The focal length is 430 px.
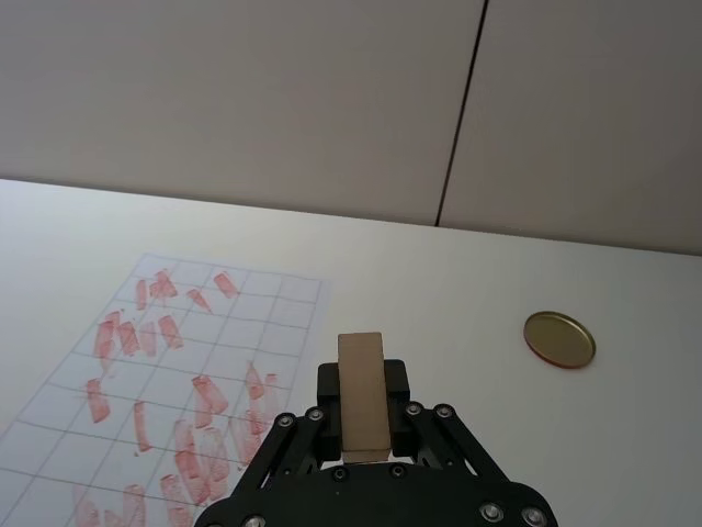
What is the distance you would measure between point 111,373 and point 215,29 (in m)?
0.345

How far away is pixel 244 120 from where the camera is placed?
0.487m

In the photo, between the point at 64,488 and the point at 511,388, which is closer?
the point at 64,488

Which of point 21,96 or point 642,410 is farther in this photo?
point 21,96

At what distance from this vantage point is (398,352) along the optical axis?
0.402 m

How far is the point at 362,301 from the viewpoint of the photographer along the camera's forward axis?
0.443 m

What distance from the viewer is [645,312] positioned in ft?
1.514

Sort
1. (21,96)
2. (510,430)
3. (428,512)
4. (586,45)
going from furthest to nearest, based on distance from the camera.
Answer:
(21,96) → (586,45) → (510,430) → (428,512)

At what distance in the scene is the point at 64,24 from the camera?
17.47 inches

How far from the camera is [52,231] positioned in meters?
0.486

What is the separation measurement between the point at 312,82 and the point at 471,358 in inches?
12.81

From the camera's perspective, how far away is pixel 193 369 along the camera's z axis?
0.374 meters

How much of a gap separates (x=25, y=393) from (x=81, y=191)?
0.961 ft

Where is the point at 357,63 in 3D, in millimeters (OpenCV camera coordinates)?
(4, -207, 442)

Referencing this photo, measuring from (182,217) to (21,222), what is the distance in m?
0.181

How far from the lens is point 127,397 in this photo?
351 mm

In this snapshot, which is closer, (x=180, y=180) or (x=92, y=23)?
(x=92, y=23)

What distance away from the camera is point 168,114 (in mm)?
491

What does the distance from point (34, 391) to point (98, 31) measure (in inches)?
14.16

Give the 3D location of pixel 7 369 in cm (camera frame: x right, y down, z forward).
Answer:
(-29.4, 9.0, 36.2)

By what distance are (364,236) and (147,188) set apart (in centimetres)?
28.8

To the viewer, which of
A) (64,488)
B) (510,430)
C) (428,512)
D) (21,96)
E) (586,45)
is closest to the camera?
(428,512)

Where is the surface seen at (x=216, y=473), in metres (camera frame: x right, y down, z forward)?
(-0.100, 0.154, 0.314)
